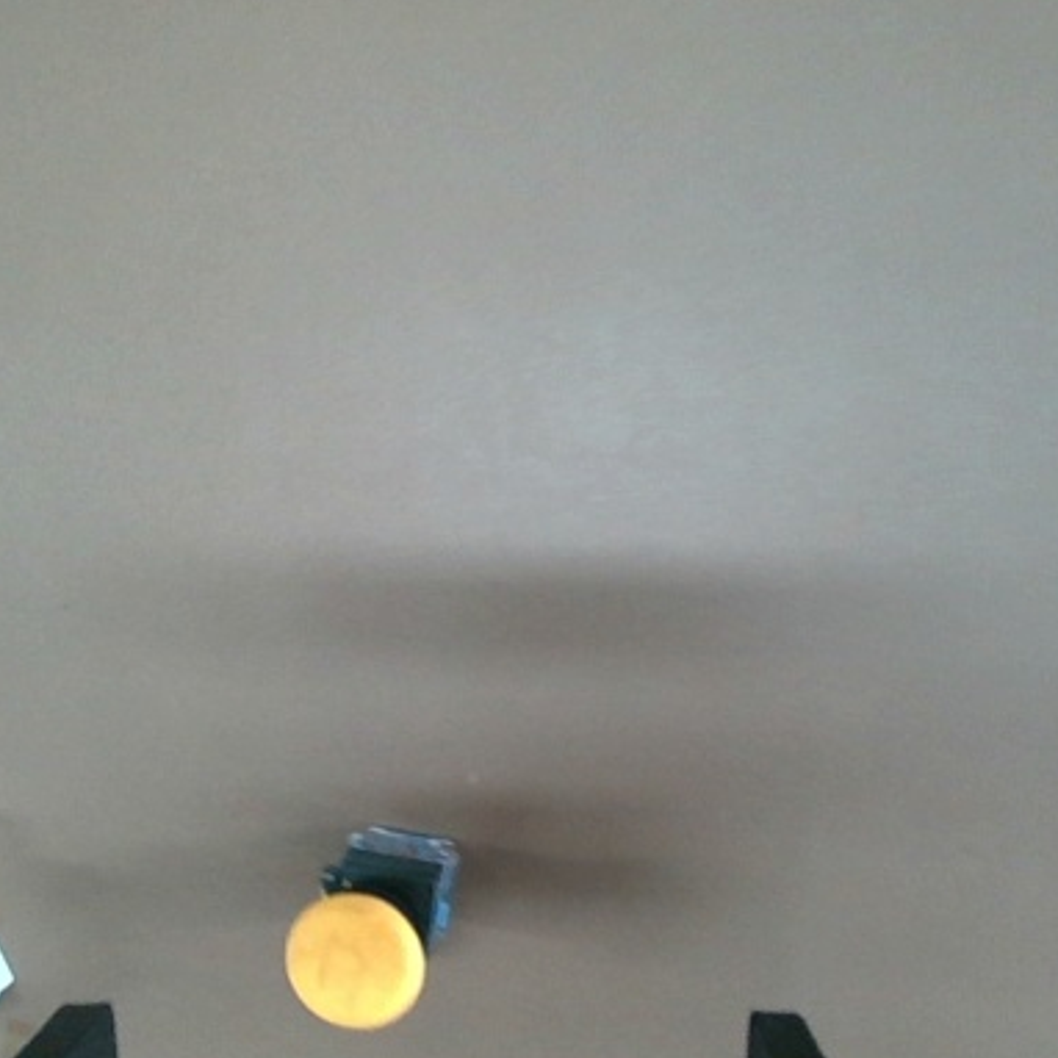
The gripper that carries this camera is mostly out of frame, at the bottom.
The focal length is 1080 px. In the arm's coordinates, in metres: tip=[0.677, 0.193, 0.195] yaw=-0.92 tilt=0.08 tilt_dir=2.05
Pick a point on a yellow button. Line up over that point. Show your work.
Yellow button: pixel (361, 951)
Going straight down, the gripper lands at: (523, 765)
Offset right in the image: about -0.041 m
Offset up in the image: about -0.037 m
Image right, in the arm's axes = (cos(yaw), sin(yaw)) = (cos(-0.92), sin(-0.92)) = (0.606, -0.796)
Image up, in the arm's axes = (-sin(yaw), cos(yaw)) = (0.796, 0.606)
Move = offset right * image right + offset up * image up = -0.041 * (0.606, -0.796) + (-0.037) * (0.796, 0.606) = (-0.054, 0.010) m
New position = tip + move = (0.677, 0.193) + (-0.054, 0.010) = (0.623, 0.203) m
Length of the move = sqrt((-0.054)^2 + 0.010^2) = 0.055 m
Already lined up (within 0.02 m)? 0.055 >= 0.02, so no
